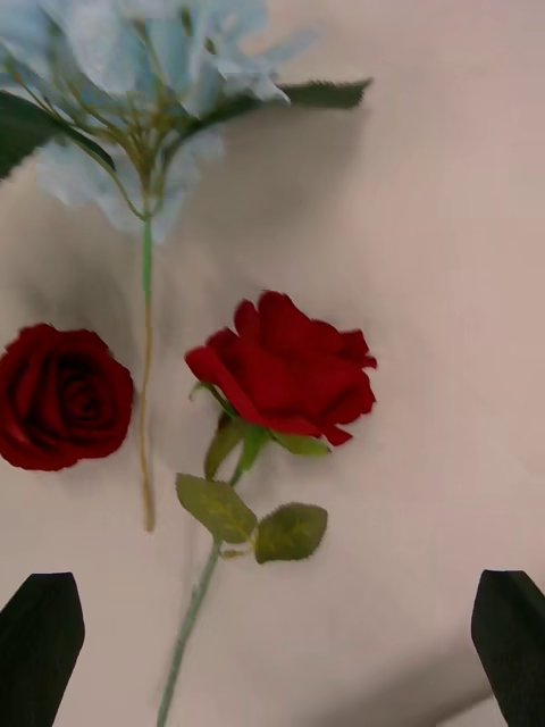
(1) Say how far the red rose near (x=288, y=368) is from the surface at (x=80, y=502). Measure in centimetres.
Solution: 19.7 cm
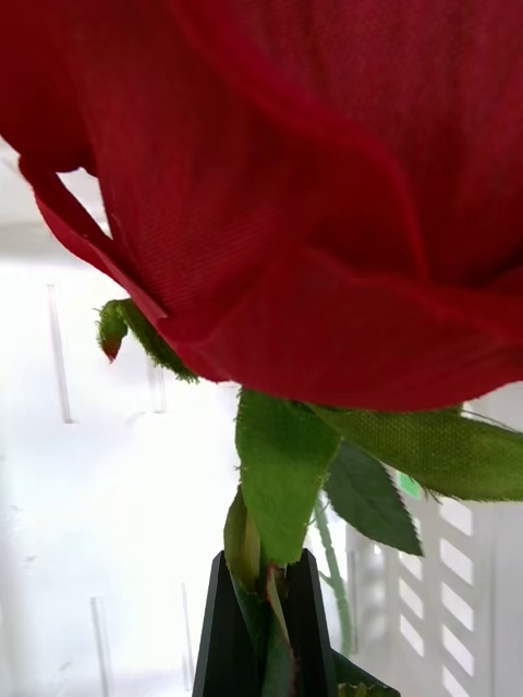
(2) Say how far the surface at (x=41, y=394) is from the surface at (x=23, y=371). Measure in centimetres.
Solution: 1.5 cm
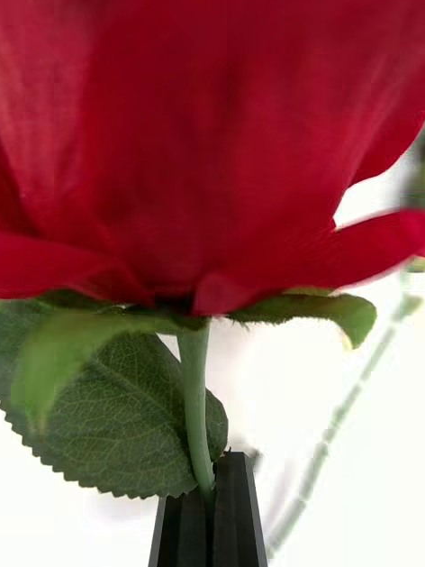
(3) Say how far the surface at (x=51, y=552) is from the surface at (x=57, y=532). Measure in centimetres.
Solution: 0.9 cm
